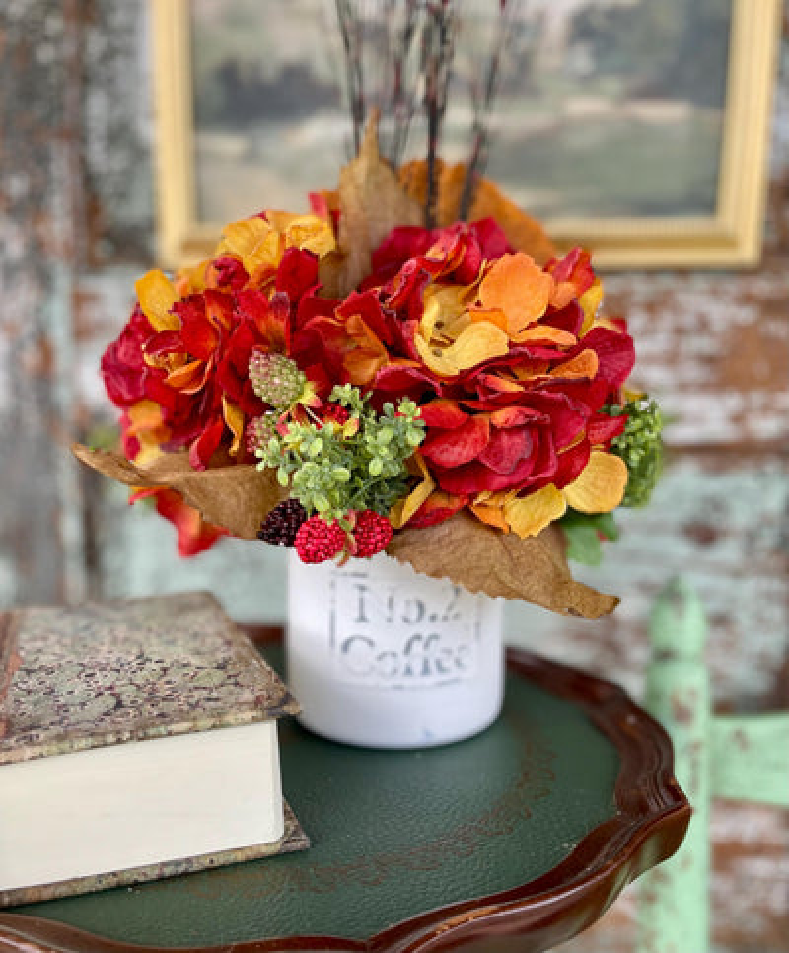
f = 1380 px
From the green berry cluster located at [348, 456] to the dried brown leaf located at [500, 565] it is 3.3 inches.
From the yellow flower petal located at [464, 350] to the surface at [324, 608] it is 6.5 inches.
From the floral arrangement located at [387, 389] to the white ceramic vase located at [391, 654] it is 5.8 inches.
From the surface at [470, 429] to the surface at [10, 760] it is 9.3 inches.
